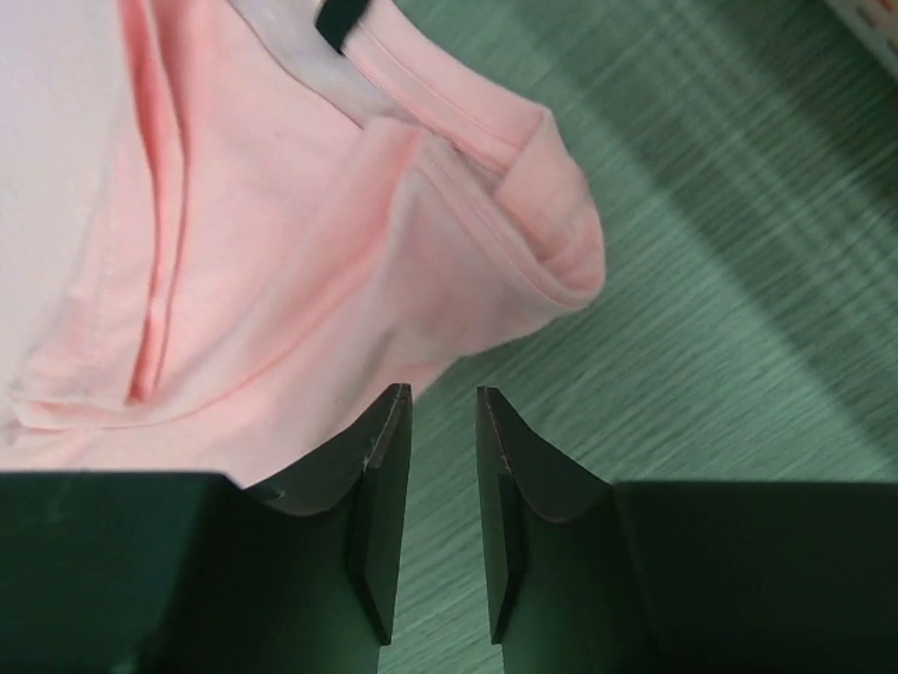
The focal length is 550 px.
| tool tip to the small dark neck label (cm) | 13 |
